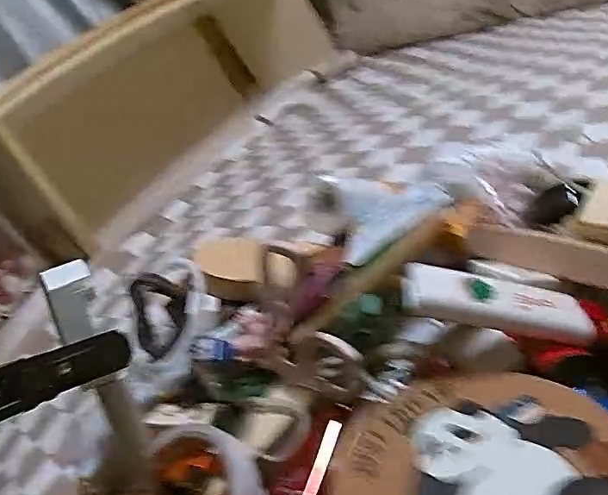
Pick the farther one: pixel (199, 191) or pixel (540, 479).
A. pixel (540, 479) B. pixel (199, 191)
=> B. pixel (199, 191)
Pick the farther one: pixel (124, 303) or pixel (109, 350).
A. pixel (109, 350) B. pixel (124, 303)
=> B. pixel (124, 303)
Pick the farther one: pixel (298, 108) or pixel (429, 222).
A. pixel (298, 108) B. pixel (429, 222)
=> A. pixel (298, 108)
